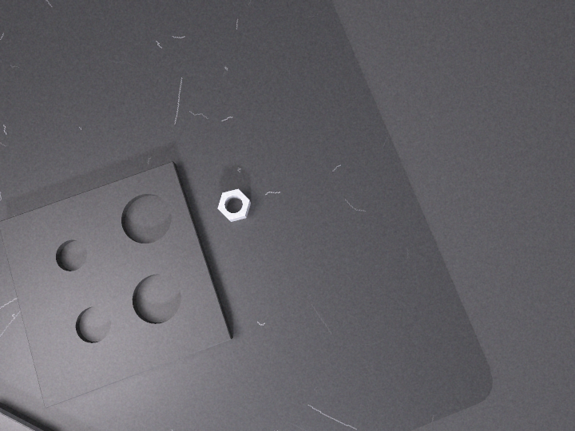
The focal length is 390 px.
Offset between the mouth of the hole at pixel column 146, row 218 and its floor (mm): 6
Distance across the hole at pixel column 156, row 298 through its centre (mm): 32
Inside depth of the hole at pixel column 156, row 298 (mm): 6
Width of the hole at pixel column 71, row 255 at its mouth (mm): 21
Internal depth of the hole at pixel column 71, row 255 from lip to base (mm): 6
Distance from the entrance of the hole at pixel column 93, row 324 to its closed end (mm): 5
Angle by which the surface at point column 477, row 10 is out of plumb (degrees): 90
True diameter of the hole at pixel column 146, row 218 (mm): 34
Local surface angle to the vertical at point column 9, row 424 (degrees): 90
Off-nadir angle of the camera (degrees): 9
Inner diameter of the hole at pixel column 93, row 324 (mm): 23
